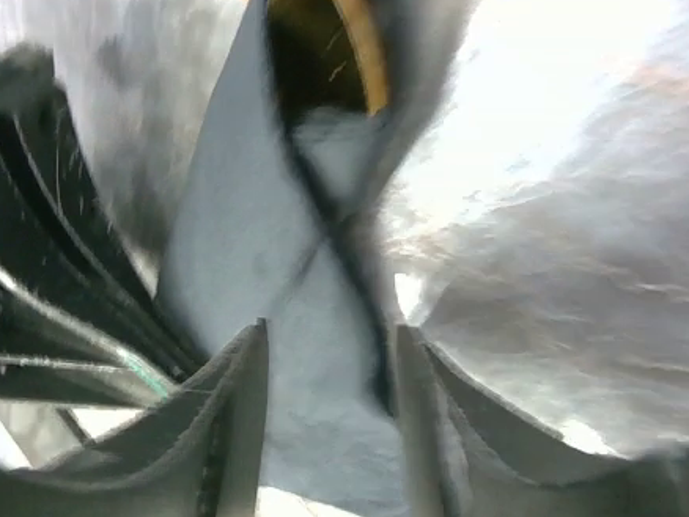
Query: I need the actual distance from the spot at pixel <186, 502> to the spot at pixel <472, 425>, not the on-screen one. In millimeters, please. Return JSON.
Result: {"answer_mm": 41}
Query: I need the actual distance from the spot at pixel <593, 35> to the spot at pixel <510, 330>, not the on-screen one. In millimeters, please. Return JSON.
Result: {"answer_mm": 64}
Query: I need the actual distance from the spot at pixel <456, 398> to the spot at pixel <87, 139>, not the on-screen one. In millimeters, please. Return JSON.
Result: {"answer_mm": 188}
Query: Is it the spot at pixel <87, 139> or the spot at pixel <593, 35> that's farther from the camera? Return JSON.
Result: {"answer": "spot at pixel <87, 139>"}
